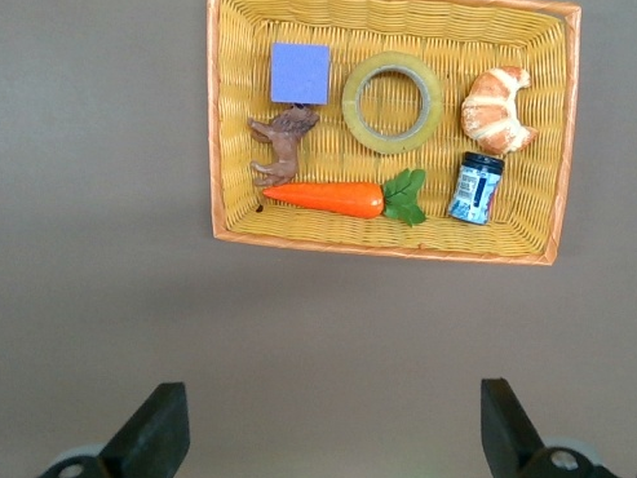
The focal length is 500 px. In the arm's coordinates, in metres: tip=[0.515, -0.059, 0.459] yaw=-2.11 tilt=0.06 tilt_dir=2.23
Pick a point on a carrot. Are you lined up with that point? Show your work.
Carrot: pixel (363, 200)
Spot straight below the gripper: (363, 195)
Offset right in the image: about 0.000 m
Offset up in the image: about -0.006 m
Image right, in the arm's axes = (cos(yaw), sin(yaw)) = (cos(-2.11), sin(-2.11)) = (-0.513, -0.858)
Image up, in the arm's axes = (-sin(yaw), cos(yaw)) = (0.858, -0.513)
Move = offset right * image right + offset up * image up = 0.000 * (-0.513, -0.858) + (-0.006) * (0.858, -0.513) = (-0.005, 0.003) m
Target = tip + move = (0.515, -0.059) + (-0.005, 0.003) = (0.510, -0.056) m
Distance to move = sqrt((-0.005)^2 + 0.003^2) = 0.006 m
Lined up (within 0.02 m)? 0.006 < 0.02, so yes
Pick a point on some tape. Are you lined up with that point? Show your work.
Tape: pixel (407, 65)
Spot straight below the gripper: (363, 195)
Offset right in the image: about 0.051 m
Offset up in the image: about 0.146 m
Image right, in the arm's axes = (cos(yaw), sin(yaw)) = (cos(-2.11), sin(-2.11)) = (-0.513, -0.858)
Image up, in the arm's axes = (-sin(yaw), cos(yaw)) = (0.858, -0.513)
Move = offset right * image right + offset up * image up = 0.051 * (-0.513, -0.858) + 0.146 * (0.858, -0.513) = (0.099, -0.119) m
Target = tip + move = (0.515, -0.059) + (0.099, -0.119) = (0.614, -0.178) m
Distance to move = sqrt(0.099^2 + (-0.119)^2) = 0.155 m
Lined up (within 0.02 m)? 0.155 >= 0.02, so no
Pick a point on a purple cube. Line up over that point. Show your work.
Purple cube: pixel (297, 65)
Spot straight below the gripper: (363, 195)
Offset right in the image: about -0.066 m
Offset up in the image: about 0.145 m
Image right, in the arm's axes = (cos(yaw), sin(yaw)) = (cos(-2.11), sin(-2.11)) = (-0.513, -0.858)
Image up, in the arm's axes = (-sin(yaw), cos(yaw)) = (0.858, -0.513)
Move = offset right * image right + offset up * image up = -0.066 * (-0.513, -0.858) + 0.145 * (0.858, -0.513) = (0.158, -0.018) m
Target = tip + move = (0.515, -0.059) + (0.158, -0.018) = (0.673, -0.077) m
Distance to move = sqrt(0.158^2 + (-0.018)^2) = 0.159 m
Lined up to begin with (within 0.02 m)? 0.159 >= 0.02, so no
